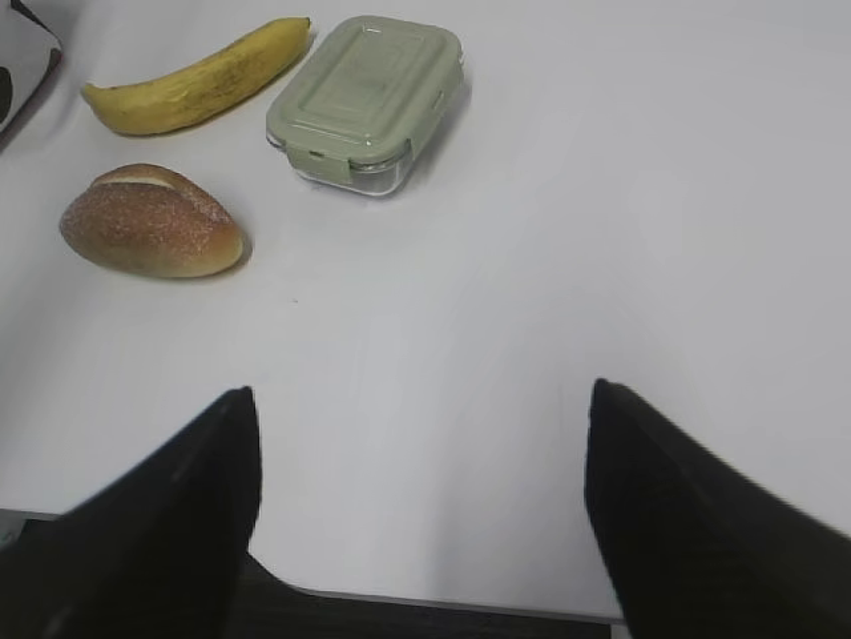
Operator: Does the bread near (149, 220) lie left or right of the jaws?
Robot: Left
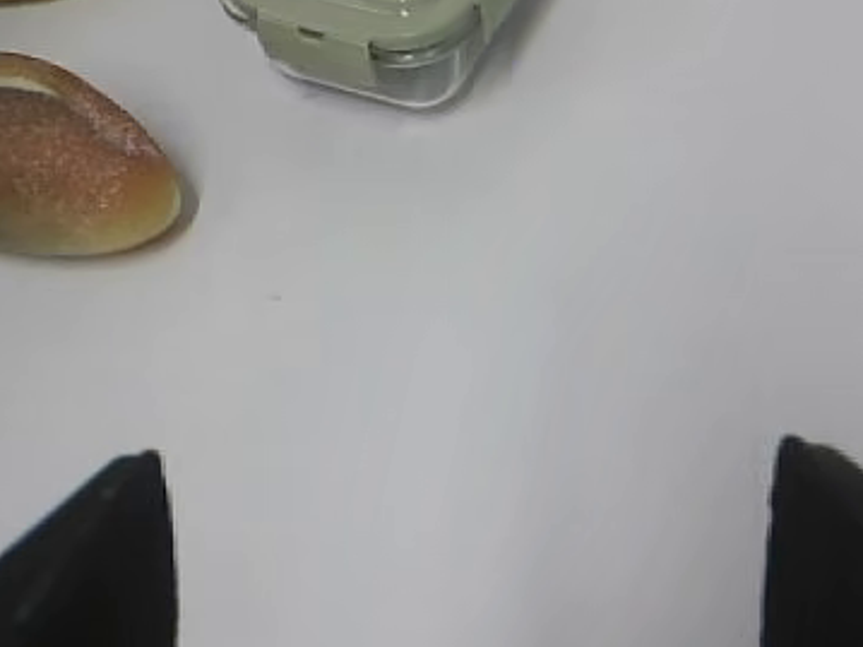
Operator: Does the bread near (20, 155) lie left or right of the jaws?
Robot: Left
